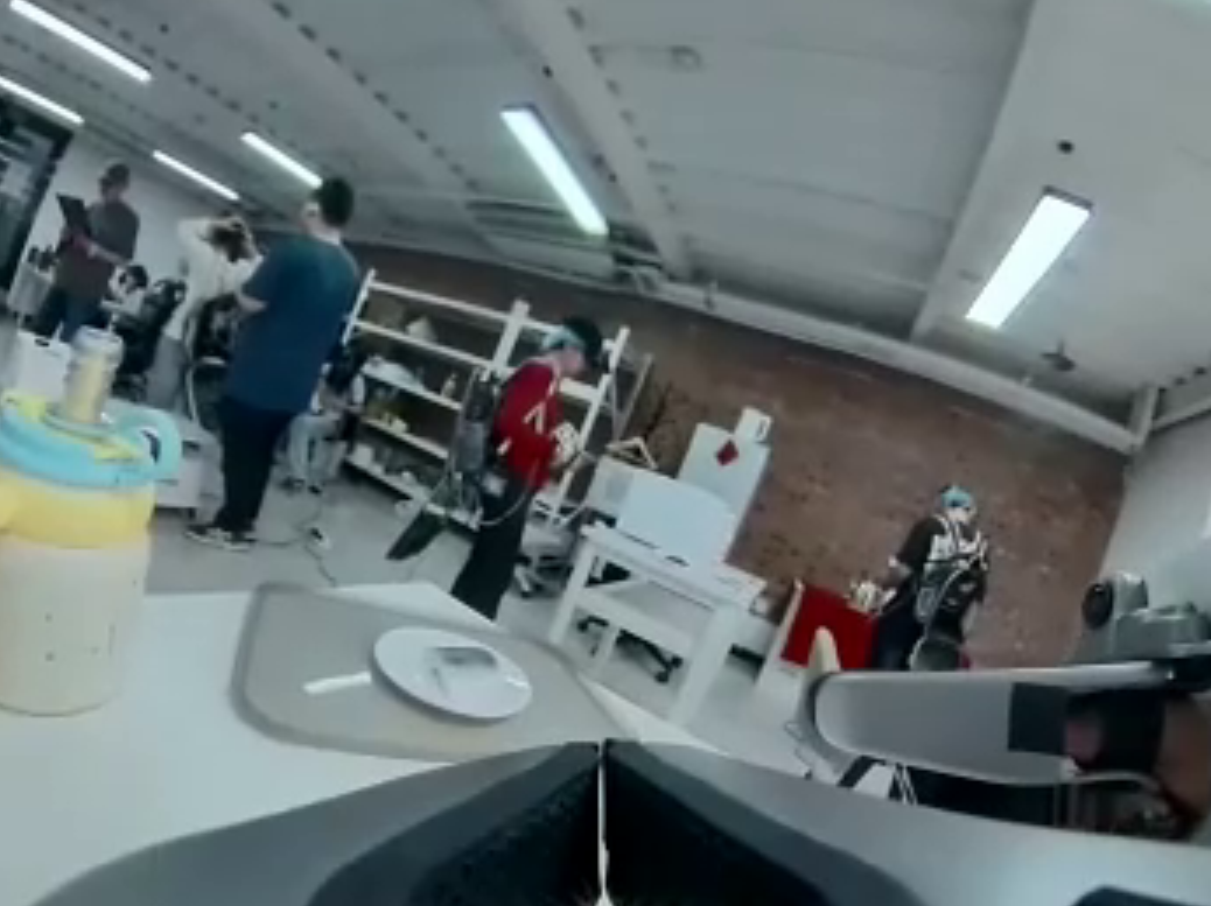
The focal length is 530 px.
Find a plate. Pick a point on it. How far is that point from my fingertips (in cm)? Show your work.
Where the fingertips would meet: pixel (635, 716), depth ≈ 11.0 cm
Plate: pixel (449, 676), depth ≈ 46.8 cm
Forward = object depth - fingertip depth = 46.8 - 11.0 = 35.8 cm
Right of the fingertips ≈ -14.7 cm
Down from the fingertips ≈ 13.7 cm
Distance = √(forward² + right² + down²) = √(35.8² + (-14.7)² + 13.7²) = 41.1 cm
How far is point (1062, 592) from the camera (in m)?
3.02
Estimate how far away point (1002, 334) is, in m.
3.04
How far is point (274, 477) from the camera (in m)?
3.50
